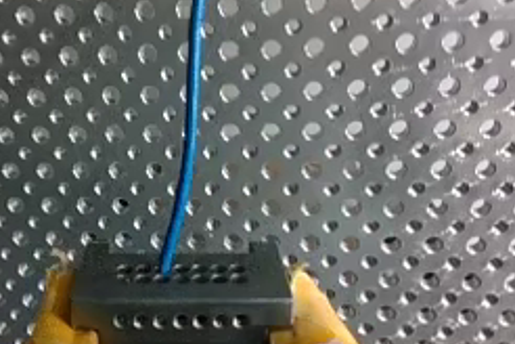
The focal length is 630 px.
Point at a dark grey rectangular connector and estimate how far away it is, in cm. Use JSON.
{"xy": [195, 313], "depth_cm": 12.0}
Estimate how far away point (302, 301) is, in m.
0.13
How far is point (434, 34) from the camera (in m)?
0.28
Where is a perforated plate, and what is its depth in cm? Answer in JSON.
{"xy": [407, 133], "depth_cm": 30.3}
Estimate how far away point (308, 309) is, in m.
0.12
